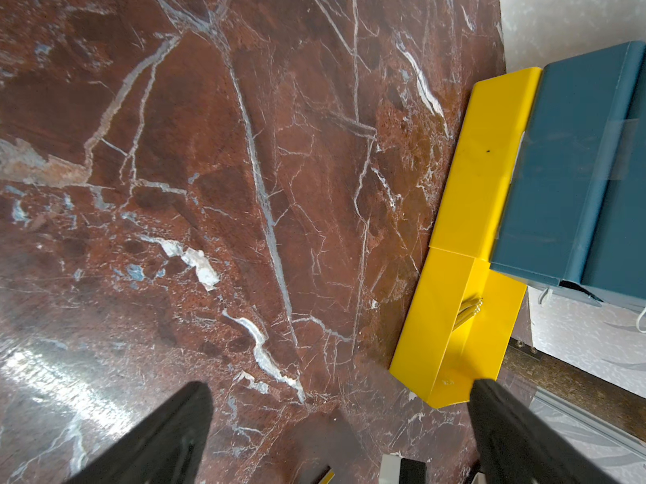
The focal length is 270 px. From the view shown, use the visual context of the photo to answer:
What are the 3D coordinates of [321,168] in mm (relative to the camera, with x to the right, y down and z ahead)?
(-1, -60, 235)

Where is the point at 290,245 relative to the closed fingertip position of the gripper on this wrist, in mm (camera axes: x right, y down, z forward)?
(-33, -48, 135)

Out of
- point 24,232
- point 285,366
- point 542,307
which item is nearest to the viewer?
point 24,232

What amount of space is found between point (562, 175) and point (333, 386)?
0.294 m

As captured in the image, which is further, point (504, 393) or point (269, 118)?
point (269, 118)

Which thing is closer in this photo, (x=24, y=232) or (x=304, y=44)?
(x=24, y=232)

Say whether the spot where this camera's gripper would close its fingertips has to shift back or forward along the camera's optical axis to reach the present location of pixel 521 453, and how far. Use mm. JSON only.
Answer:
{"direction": "back", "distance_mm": 29}

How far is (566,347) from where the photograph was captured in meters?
0.653

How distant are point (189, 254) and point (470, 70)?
1.238 feet

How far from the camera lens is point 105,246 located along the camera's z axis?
164 mm

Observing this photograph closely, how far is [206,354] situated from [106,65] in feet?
0.582

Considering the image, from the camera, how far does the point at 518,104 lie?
278mm

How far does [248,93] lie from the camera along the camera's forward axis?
19.2cm

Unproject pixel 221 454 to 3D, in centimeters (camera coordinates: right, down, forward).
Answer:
(-8.2, 16.3, 22.8)

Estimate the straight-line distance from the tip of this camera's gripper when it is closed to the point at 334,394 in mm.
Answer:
221

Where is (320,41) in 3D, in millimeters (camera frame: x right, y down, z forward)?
(-1, -150, 216)

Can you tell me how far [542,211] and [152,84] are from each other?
1.051 ft

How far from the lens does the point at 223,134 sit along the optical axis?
18.8 cm

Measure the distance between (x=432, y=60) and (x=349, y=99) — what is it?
0.427 ft

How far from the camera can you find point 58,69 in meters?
0.142

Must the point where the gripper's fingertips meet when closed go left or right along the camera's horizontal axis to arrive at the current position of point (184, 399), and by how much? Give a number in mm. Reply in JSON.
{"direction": "left", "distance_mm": 48}

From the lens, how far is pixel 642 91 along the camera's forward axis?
0.206 m

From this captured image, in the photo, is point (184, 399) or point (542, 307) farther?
point (542, 307)

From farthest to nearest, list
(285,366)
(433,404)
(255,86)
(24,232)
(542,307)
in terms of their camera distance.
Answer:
(542,307) → (433,404) → (285,366) → (255,86) → (24,232)

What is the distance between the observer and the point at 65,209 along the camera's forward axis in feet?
0.500

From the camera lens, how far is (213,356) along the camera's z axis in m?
0.210

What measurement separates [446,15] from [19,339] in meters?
0.432
